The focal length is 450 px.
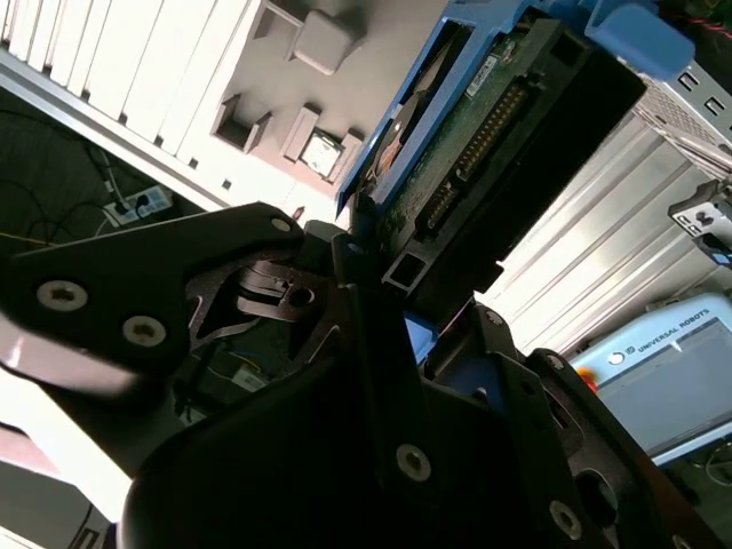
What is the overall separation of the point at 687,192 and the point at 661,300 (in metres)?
0.13

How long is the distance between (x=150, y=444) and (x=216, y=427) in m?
0.01

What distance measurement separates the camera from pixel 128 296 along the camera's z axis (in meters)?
0.07

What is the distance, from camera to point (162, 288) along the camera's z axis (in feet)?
0.25

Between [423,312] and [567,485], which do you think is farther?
[423,312]

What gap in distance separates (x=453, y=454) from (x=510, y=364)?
32 mm

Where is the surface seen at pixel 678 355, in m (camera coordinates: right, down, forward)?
(0.360, 0.095, 0.513)

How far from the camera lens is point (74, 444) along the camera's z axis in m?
0.07

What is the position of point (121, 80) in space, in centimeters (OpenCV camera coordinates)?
(-23.2, -18.4, 42.9)

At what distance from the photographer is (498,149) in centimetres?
10.1

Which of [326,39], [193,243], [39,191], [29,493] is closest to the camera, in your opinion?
[193,243]

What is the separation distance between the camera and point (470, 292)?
117mm

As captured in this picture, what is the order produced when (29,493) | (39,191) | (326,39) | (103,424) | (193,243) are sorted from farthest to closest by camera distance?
(39,191), (29,493), (326,39), (193,243), (103,424)

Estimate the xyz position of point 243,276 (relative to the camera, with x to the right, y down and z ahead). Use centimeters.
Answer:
(-2.8, 0.1, 10.5)

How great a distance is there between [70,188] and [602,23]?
159.1cm

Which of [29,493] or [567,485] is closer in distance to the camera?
[567,485]

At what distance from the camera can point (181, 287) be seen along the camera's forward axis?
80mm

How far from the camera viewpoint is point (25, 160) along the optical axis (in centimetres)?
132.0

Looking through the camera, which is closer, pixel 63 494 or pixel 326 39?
pixel 326 39

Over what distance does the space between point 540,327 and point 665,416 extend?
0.20m

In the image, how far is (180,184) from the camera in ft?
1.58

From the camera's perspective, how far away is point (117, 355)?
2.51 inches

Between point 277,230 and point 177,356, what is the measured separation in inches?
1.81
